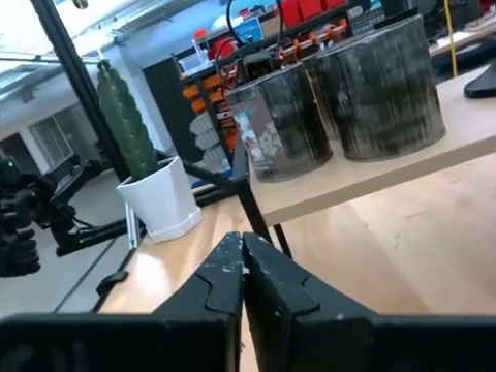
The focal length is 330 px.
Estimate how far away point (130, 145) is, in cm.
66.5
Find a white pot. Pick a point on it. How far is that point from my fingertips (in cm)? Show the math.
Where the fingertips would meet: pixel (238, 245), depth ≈ 10.9 cm
White pot: pixel (159, 197), depth ≈ 65.8 cm
Forward = object depth − fingertip depth = 65.8 − 10.9 = 54.9 cm
Right of the fingertips ≈ -10.3 cm
Down from the fingertips ≈ 0.0 cm
Distance = √(forward² + right² + down²) = √(54.9² + (-10.3)² + 0.0²) = 55.9 cm
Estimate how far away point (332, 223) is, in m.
0.493
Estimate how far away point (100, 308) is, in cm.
54.0
